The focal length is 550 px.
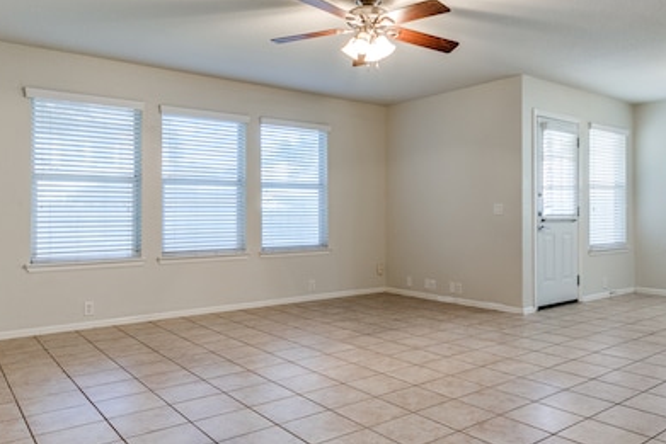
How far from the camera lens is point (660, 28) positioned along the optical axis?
4132mm

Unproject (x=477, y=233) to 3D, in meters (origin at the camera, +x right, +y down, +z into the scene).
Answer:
(1.71, 0.14, 6.27)

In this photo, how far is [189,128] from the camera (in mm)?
5982

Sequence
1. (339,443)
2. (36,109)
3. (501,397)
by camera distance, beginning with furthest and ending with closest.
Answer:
(36,109) > (501,397) > (339,443)

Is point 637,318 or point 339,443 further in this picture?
point 637,318

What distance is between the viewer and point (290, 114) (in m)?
6.65

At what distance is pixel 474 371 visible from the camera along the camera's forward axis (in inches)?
150

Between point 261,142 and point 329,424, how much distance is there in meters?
4.11

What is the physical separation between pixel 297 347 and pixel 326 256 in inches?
98.4

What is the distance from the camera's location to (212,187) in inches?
242

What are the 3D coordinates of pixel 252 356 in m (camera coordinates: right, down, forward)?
(-0.61, 1.05, 4.36)

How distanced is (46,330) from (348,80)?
386 centimetres

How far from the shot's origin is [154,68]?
18.8 feet

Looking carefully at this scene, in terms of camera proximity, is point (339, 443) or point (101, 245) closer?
point (339, 443)

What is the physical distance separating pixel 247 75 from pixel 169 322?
2705 millimetres

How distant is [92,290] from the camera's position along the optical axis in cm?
546

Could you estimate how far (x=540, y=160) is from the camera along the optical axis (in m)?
5.97

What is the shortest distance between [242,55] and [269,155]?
155 centimetres

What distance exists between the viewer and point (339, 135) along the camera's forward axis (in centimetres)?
711

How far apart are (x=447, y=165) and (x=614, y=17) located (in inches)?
115

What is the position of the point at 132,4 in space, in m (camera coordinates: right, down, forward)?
(-1.41, -1.55, 4.00)

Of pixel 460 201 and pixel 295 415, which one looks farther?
pixel 460 201

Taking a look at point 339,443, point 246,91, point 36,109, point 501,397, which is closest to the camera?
point 339,443
